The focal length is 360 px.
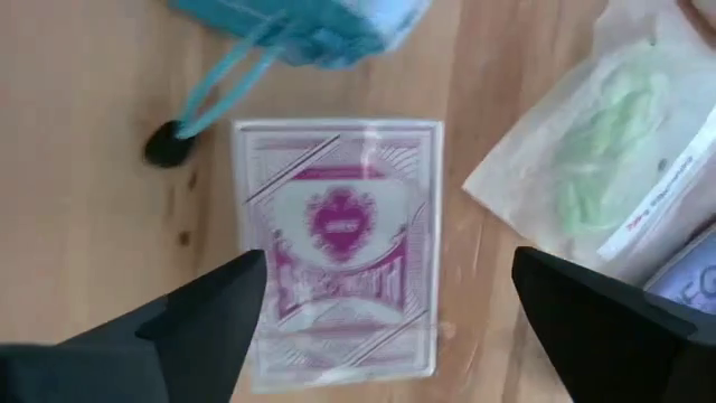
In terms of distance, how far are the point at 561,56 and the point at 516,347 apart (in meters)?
0.12

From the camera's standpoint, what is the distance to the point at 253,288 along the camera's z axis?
0.314 feet

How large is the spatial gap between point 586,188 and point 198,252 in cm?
15.3

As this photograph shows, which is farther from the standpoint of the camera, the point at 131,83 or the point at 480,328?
the point at 480,328

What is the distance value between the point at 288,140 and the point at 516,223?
0.09 meters

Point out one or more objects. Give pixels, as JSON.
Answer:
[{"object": "card deck", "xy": [335, 242]}]

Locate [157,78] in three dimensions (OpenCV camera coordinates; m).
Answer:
(-0.066, -0.040, 0.117)

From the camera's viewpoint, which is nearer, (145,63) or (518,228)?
(145,63)

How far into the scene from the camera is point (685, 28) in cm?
14.0

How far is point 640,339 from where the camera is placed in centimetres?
6.5

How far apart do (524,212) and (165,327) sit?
13.0 centimetres

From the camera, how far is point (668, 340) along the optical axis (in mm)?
59

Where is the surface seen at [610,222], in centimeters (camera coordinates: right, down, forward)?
(10.6, 0.8, 15.0)

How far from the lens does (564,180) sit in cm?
14.4

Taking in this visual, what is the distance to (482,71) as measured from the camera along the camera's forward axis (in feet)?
0.43

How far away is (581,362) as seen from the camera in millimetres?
80

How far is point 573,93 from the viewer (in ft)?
0.45
